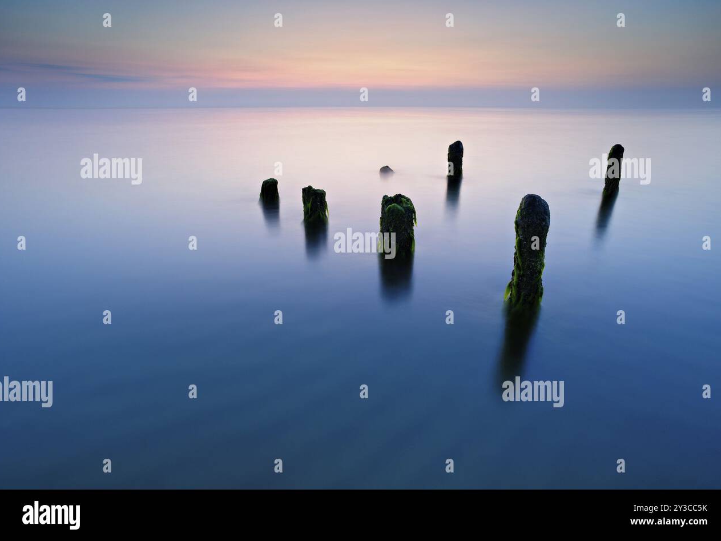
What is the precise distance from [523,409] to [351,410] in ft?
11.8

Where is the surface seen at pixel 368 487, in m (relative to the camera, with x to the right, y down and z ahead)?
(0.13, 3.59, 7.93)

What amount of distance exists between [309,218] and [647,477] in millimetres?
18064

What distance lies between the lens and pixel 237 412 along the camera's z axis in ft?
31.3

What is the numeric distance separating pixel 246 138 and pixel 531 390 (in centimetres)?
7011

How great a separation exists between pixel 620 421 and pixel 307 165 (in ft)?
126

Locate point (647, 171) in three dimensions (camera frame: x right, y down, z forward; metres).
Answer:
(25.47, -8.84, 42.36)

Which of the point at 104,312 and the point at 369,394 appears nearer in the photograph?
the point at 369,394

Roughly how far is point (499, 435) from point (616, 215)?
22.2 metres

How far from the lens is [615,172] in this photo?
33.4 m

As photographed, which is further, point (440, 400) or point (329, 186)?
point (329, 186)

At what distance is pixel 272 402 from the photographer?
9.88 meters

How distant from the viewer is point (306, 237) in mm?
21460

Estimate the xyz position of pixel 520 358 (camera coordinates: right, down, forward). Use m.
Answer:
(4.00, 2.19, 11.93)

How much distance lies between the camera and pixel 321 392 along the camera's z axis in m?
10.3

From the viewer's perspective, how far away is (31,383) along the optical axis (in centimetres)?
1069

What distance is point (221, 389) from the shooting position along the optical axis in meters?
10.3

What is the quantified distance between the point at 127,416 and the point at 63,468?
4.42ft

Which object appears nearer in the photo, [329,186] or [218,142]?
[329,186]

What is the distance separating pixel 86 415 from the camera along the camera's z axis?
953 cm

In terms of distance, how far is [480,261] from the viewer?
18.9m

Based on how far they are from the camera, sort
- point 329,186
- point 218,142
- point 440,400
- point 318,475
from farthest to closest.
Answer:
point 218,142 → point 329,186 → point 440,400 → point 318,475

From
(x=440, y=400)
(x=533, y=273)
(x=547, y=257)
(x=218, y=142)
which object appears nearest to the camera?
(x=440, y=400)
